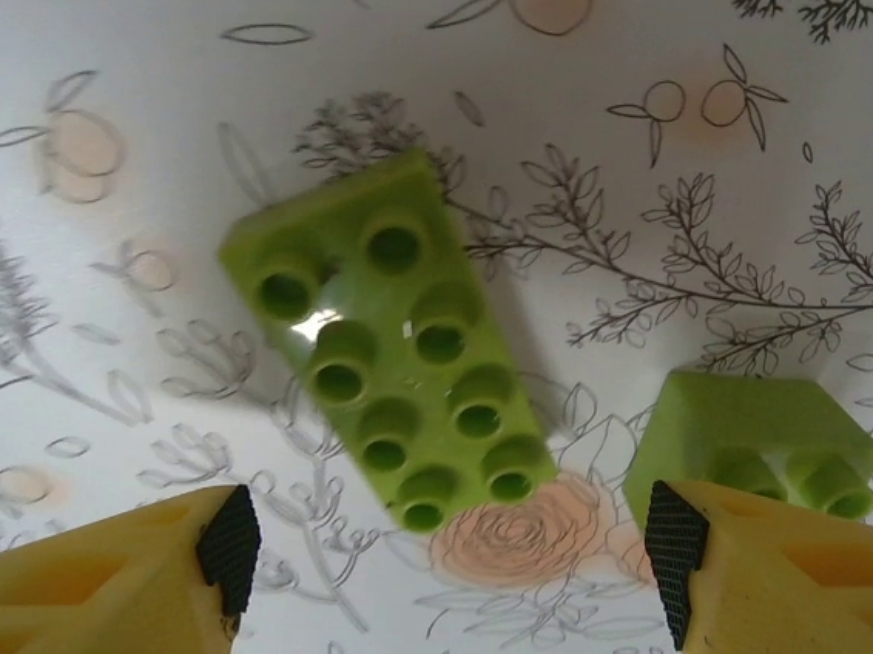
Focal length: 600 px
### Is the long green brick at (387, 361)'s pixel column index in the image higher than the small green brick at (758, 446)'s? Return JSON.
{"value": "no"}

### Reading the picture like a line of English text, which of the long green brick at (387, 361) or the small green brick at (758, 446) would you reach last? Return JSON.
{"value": "the small green brick"}

